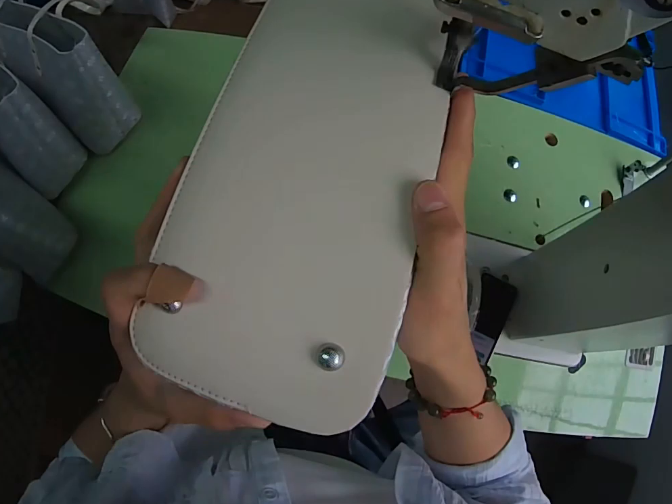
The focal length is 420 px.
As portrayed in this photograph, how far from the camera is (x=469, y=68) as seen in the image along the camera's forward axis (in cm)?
21.8

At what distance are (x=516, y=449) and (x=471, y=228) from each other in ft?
1.40

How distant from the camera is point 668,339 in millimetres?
600

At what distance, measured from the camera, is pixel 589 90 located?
2.450 ft

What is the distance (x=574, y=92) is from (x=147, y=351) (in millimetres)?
912

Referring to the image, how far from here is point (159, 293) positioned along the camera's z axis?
176 mm

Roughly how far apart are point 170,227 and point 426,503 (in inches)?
9.94

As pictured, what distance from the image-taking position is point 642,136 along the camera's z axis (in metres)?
0.73

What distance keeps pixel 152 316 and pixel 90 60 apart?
0.50 metres

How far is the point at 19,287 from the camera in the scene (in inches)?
22.61

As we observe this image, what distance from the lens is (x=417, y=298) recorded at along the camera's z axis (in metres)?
0.19

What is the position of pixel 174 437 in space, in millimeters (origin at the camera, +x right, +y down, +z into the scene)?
(-132, 157, 303)

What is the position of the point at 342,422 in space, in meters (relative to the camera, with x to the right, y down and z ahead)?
(0.003, 0.074, 0.170)

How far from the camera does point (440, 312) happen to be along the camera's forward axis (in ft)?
0.62

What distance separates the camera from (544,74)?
169 mm

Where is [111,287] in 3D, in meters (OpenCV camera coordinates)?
(-0.104, 0.018, 0.174)
